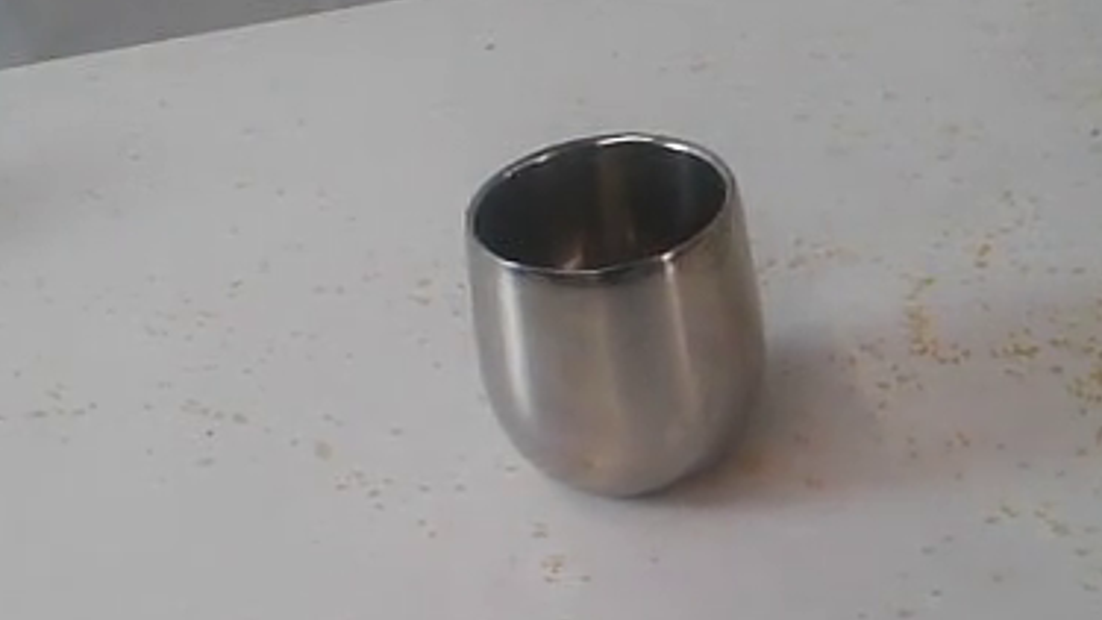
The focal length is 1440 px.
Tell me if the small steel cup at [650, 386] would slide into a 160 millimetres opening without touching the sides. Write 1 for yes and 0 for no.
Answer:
1
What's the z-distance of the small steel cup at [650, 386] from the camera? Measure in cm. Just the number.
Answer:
34.1
